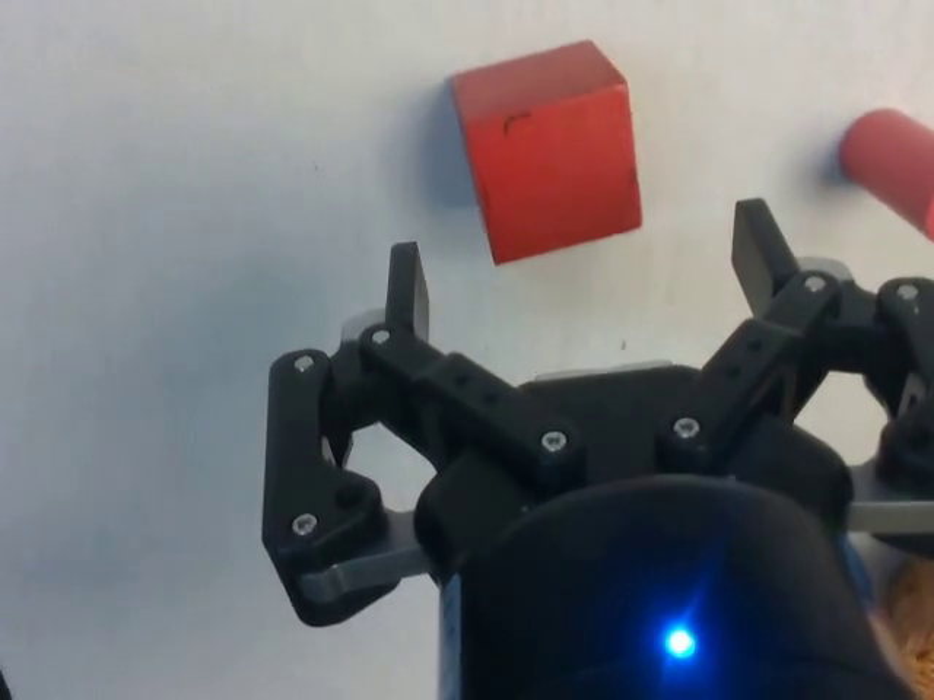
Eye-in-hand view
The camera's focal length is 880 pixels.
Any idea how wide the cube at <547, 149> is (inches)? 1.9 in.
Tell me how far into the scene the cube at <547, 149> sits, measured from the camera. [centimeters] 26.5 cm.
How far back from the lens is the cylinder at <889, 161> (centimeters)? 30.6 cm.
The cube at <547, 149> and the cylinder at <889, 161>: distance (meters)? 0.127 m.
